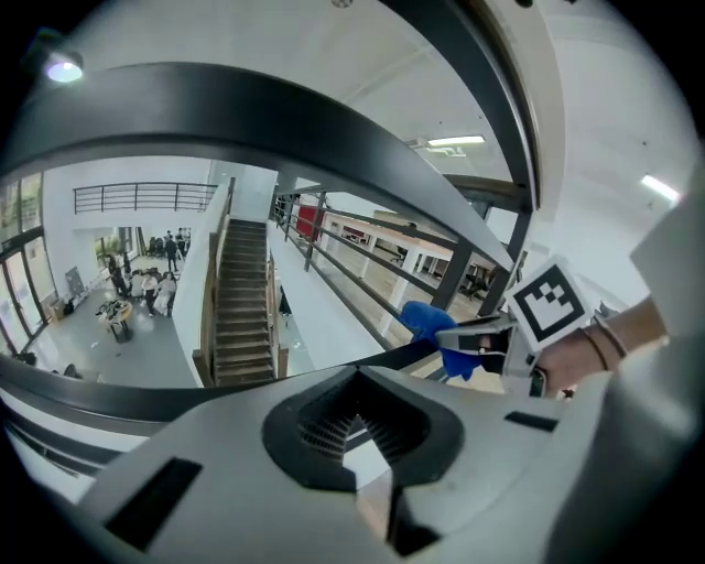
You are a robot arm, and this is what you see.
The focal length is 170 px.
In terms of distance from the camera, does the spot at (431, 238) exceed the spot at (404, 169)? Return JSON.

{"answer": true}

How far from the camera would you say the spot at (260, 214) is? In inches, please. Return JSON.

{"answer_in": 236.3}

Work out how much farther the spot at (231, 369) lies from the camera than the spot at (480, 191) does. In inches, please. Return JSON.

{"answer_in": 89.2}

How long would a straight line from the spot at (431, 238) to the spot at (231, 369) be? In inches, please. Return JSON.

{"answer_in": 157.1}

